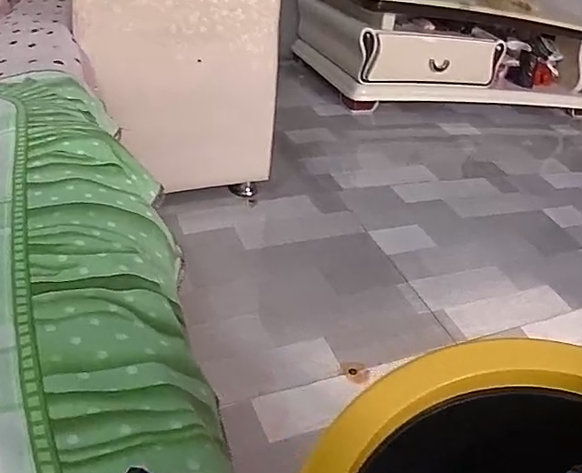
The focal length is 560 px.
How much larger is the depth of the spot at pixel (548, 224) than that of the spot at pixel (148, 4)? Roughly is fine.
0.4 m
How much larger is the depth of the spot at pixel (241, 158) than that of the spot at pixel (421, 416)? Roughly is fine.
1.1 m
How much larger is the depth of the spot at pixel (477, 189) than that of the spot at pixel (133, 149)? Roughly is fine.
0.4 m
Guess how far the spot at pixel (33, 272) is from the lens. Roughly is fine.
0.3 m
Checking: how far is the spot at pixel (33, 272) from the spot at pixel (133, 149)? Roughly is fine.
0.9 m
